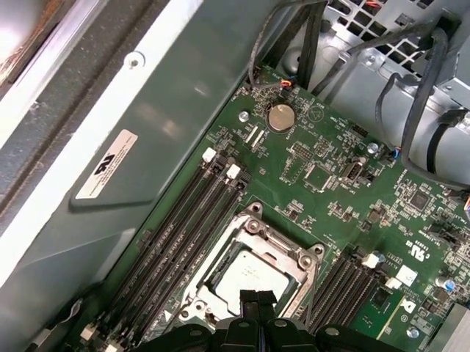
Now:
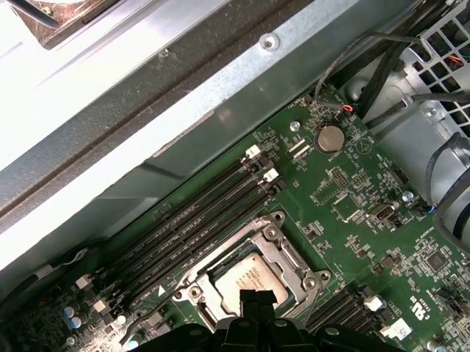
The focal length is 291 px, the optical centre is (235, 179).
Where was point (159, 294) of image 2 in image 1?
[167, 319]
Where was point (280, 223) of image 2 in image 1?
[259, 213]
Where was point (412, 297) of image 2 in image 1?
[407, 242]
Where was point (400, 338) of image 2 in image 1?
[408, 284]
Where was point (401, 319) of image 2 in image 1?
[403, 266]
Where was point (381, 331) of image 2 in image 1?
[387, 284]
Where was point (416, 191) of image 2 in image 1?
[379, 140]
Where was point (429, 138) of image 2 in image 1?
[377, 86]
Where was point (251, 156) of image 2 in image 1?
[209, 159]
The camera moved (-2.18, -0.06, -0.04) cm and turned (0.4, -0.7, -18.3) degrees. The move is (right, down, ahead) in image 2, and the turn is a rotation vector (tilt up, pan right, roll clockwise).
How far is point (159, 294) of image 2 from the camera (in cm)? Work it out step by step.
Same point in image 1: (167, 319)
Lens distortion: small
Corrected for the turn = (167, 319) rotated by (-0.4, 0.7, 18.3) degrees = (130, 293)
Parallax in x = 130 - 159 = -29 px
Pixels from centre = 130 - 235 = -105 px
Depth = (focal length · move right - pixels from centre · move ahead) / parallax = (291 · (-2.18) - (-105) · (-0.04)) / (-29) = (-634.38 - 4.2) / (-29) = -638.58 / (-29) = 22.0 cm
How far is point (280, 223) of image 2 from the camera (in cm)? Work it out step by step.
Same point in image 1: (259, 213)
Lens distortion: small
Corrected for the turn = (259, 213) rotated by (-0.4, 0.7, 18.3) degrees = (250, 221)
Parallax in x = 250 - 280 = -30 px
Pixels from centre = 250 - 235 = 15 px
Depth = (focal length · move right - pixels from centre · move ahead) / parallax = (291 · (-2.18) - 15 · (-0.04)) / (-30) = (-634.38 - (-0.6)) / (-30) = -633.78 / (-30) = 21.1 cm
